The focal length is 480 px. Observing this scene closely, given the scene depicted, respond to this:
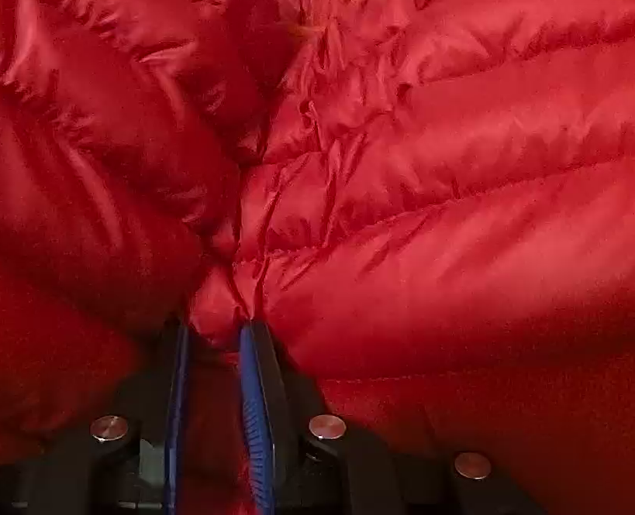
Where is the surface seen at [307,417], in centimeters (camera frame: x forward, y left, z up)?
(8.8, 0.1, -3.0)

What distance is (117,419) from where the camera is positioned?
78 millimetres

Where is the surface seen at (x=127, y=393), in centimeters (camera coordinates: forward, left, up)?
(8.9, 3.7, -2.9)

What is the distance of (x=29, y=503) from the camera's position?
0.05m

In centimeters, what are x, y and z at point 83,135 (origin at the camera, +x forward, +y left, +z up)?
(10.8, 5.9, 3.1)

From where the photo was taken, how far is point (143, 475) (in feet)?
0.23

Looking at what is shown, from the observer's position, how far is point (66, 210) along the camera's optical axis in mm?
103

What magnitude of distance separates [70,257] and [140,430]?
51 mm

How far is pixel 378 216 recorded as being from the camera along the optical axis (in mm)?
130

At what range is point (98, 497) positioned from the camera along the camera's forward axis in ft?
0.20

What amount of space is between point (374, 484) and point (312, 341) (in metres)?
0.06

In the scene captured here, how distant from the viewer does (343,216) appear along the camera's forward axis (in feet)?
0.43

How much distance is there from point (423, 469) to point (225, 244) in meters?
0.09

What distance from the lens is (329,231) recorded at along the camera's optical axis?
13.3cm

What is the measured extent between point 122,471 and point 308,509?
31mm

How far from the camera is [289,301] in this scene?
128mm

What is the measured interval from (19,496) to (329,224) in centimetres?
10.2
